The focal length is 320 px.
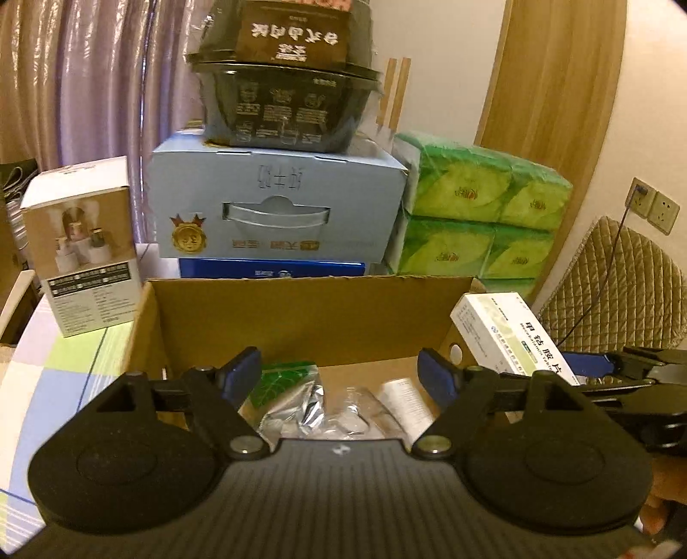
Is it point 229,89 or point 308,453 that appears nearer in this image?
point 308,453

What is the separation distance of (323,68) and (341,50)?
0.026 metres

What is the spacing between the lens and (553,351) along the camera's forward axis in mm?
206

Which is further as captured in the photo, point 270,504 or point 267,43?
point 267,43

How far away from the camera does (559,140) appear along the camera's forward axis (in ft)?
1.937

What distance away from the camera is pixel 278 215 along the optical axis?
1.052 ft

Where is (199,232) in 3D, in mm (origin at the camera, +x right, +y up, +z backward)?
(-152, 45, -318)

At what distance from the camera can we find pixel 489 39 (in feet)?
1.476

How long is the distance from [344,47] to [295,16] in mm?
57

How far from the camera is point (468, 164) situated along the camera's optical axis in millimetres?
328

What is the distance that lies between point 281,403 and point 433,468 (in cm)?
23.3

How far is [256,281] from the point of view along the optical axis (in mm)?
264

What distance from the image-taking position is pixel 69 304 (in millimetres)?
277

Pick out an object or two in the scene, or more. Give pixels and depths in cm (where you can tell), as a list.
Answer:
- quilted chair [618, 280]
- black food bowl [284, 86]: 25.5 cm
- pale blue carton [275, 207]: 32.2 cm
- clear plastic packet [352, 419]
- small white product box [82, 245]: 25.8 cm
- brown cardboard box [309, 318]: 30.5 cm

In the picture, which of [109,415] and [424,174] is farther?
[424,174]

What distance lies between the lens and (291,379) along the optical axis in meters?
0.291

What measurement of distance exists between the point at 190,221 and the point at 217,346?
133 millimetres

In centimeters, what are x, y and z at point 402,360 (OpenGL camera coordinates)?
(7.7, -10.8, -38.7)
